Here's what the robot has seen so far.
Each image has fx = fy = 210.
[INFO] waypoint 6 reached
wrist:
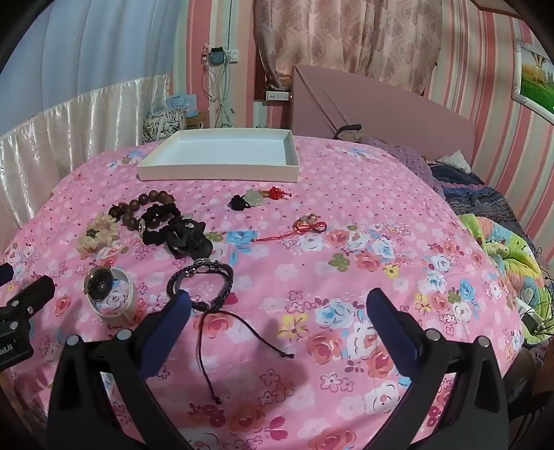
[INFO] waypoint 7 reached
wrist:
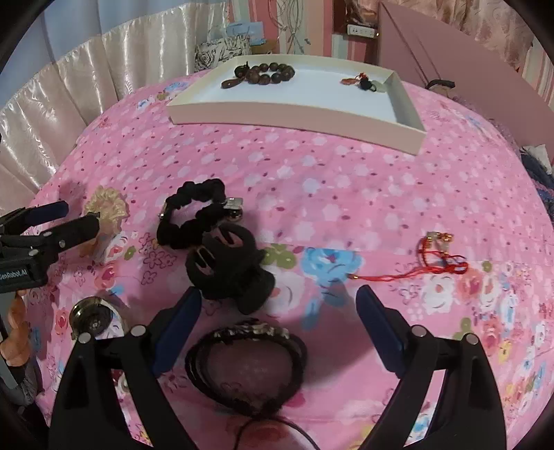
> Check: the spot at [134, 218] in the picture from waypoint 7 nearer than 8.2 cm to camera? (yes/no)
No
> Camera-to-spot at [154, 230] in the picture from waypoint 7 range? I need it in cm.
About 16.7 cm from the camera.
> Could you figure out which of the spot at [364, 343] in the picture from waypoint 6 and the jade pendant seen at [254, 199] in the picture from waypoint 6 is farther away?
That would be the jade pendant seen at [254, 199] in the picture from waypoint 6.
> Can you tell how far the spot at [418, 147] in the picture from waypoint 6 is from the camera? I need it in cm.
137.7 cm from the camera.
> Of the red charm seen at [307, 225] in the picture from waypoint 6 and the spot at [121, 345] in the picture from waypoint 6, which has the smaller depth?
It's the spot at [121, 345] in the picture from waypoint 6.
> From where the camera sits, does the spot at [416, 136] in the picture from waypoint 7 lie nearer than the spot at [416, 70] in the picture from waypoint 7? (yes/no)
Yes
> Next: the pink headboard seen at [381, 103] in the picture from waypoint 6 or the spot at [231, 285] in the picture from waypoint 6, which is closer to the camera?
The spot at [231, 285] in the picture from waypoint 6 is in front.
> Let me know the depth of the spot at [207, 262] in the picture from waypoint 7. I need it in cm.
Somewhere near 11.8 cm.
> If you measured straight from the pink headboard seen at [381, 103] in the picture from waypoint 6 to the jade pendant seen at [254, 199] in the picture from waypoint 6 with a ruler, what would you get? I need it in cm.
Just about 140.6 cm.
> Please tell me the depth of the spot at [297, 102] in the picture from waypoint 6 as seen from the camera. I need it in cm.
About 113.7 cm.
